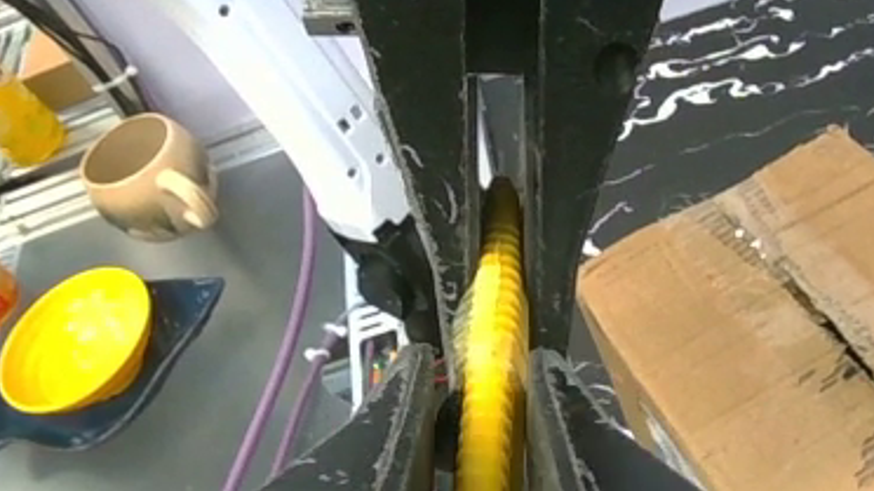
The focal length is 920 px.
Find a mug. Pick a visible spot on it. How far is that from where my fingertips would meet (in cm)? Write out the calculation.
Where the fingertips would meet: pixel (480, 362), depth ≈ 14.9 cm
Mug: pixel (149, 179), depth ≈ 73.7 cm
Ahead = object depth - fingertip depth = 73.7 - 14.9 = 58.8 cm
Right of the fingertips ≈ -27.3 cm
Down from the fingertips ≈ -7.0 cm
Total distance = √(ahead² + right² + down²) = √(58.8² + (-27.3)² + (-7.0)²) = 65.2 cm
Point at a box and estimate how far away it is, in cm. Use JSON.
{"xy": [835, 351], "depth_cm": 36.3}
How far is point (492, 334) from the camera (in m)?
0.151
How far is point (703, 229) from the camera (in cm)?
41.8
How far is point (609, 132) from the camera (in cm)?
15.7
